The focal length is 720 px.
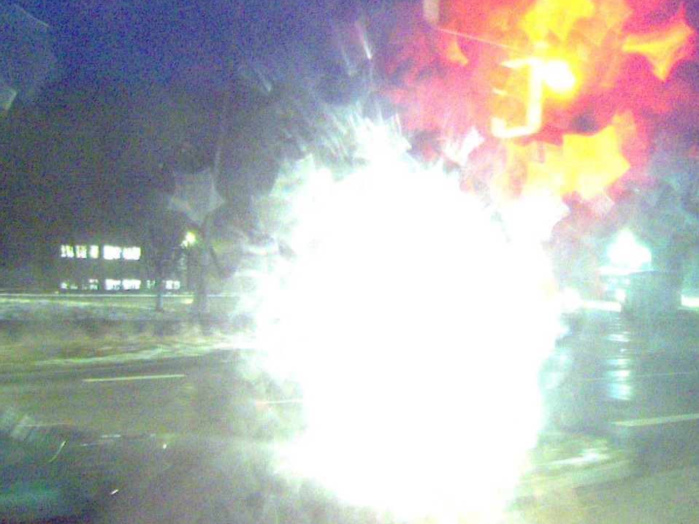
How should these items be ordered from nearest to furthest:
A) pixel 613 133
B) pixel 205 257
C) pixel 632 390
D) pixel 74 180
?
pixel 613 133, pixel 632 390, pixel 205 257, pixel 74 180

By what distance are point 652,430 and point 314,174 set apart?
149ft

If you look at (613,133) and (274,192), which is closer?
(613,133)

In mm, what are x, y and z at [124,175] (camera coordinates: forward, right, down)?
(54348, -16727, -6153)

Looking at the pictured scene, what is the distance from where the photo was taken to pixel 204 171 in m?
28.2

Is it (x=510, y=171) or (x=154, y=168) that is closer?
(x=510, y=171)

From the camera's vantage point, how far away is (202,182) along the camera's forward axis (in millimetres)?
28082

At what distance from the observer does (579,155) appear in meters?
5.83

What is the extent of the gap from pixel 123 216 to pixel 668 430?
48010 mm

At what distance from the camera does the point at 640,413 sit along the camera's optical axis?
8.35 m

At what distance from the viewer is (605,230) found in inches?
234

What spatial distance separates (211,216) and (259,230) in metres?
10.9

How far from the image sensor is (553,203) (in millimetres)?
6024

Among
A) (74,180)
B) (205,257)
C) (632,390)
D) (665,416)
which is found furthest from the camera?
(74,180)

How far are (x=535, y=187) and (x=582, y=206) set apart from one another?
0.42 metres

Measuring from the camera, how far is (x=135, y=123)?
5266 cm

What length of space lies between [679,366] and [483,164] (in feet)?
30.2

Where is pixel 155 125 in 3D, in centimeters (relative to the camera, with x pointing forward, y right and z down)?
(5284, -1405, -947)

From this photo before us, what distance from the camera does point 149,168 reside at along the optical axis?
5416 cm

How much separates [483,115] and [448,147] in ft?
1.47

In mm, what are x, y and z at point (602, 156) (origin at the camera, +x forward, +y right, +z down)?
(5897, 2090, -834)

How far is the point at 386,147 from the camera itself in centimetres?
6471

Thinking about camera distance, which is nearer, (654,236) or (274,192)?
(654,236)
